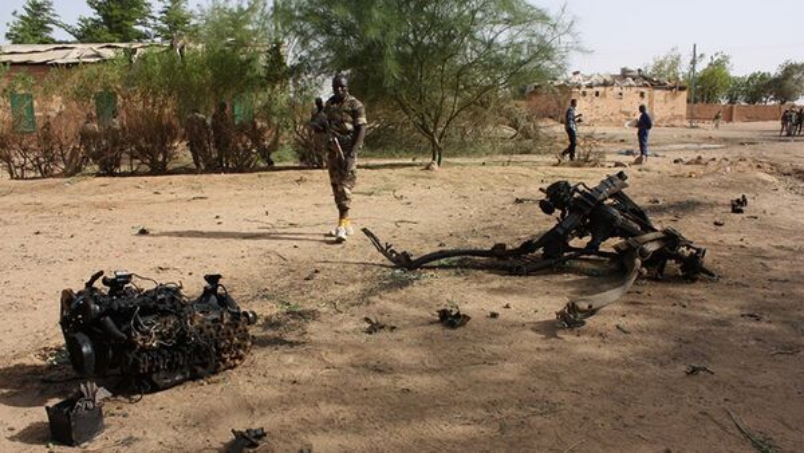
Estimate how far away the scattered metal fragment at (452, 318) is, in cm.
429.3
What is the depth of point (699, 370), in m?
3.55
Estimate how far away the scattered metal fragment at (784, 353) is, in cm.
380.6
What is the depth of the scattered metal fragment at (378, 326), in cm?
430.5
